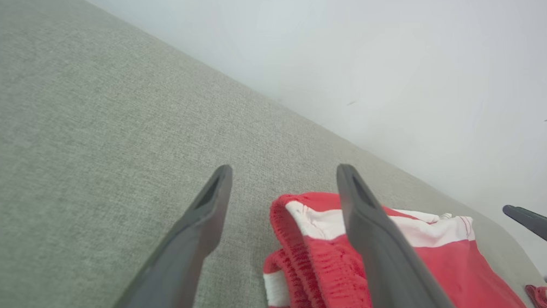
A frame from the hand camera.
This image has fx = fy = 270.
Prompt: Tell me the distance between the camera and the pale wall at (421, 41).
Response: about 43.2 cm

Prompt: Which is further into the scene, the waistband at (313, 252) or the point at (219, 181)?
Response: the waistband at (313, 252)

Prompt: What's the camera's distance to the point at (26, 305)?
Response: about 9.4 cm

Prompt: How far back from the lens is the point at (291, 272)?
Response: about 13.2 cm

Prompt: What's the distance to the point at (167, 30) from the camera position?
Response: about 43.1 cm

